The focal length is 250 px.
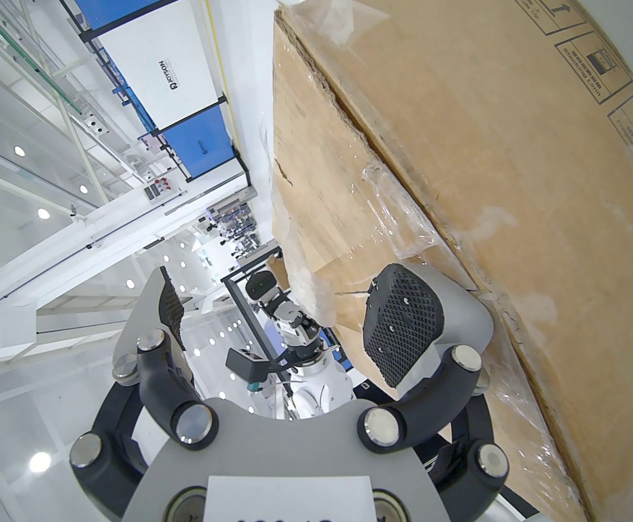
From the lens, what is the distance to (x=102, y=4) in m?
1.617

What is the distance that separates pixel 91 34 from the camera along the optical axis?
5.745ft

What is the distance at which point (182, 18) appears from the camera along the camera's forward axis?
211.2cm

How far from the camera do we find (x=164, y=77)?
2.529 meters

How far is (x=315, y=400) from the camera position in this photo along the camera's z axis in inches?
17.08

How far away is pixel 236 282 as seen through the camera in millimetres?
1435

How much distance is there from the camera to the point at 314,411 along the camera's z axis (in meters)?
0.428

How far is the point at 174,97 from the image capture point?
2.825 metres
